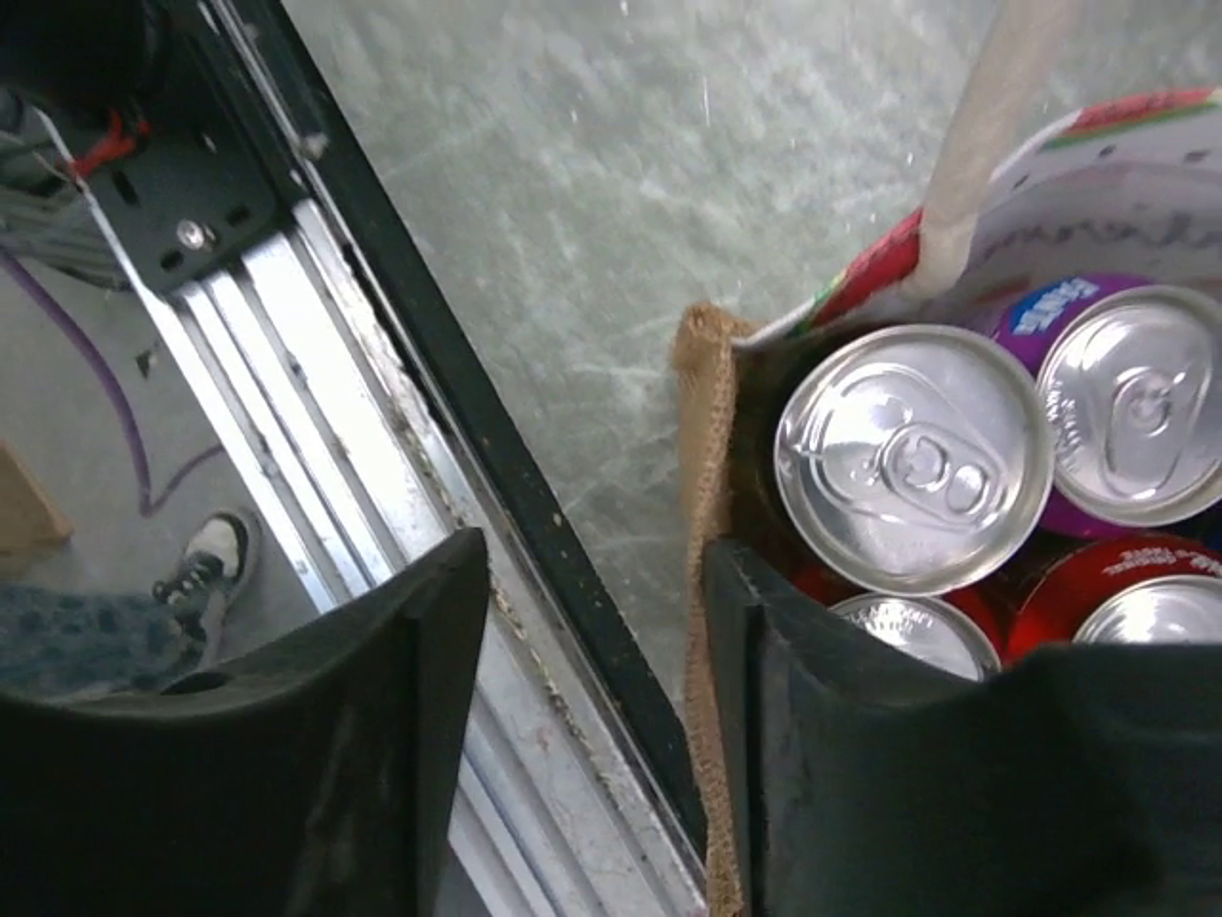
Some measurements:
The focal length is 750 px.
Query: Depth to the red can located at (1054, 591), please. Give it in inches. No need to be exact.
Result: 7 in
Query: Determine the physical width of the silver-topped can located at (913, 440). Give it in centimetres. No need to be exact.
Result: 5 cm
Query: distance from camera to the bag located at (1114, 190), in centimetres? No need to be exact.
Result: 18 cm
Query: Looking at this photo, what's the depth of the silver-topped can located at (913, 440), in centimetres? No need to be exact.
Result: 14 cm
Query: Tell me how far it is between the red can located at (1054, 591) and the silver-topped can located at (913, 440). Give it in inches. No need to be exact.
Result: 3 in
